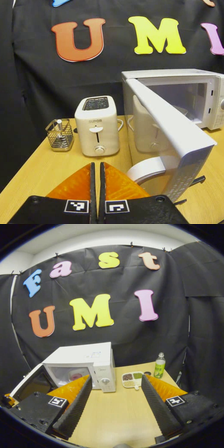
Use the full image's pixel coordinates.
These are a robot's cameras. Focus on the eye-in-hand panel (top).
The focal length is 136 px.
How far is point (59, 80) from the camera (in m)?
0.672
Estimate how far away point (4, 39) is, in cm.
50.4
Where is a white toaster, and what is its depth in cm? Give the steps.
Pixel: (98, 125)
Edge pixels: (76, 130), (118, 124)
Size in pixels = √((118 − 76)² + (130 − 124)²) = 42 px
True size ≈ 11.1 cm
Distance from the camera = focal length × true size / size in pixels = 136 × 11.1 / 42 = 35.9 cm
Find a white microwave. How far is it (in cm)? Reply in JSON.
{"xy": [214, 91], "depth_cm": 34.7}
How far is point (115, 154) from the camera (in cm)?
38.5
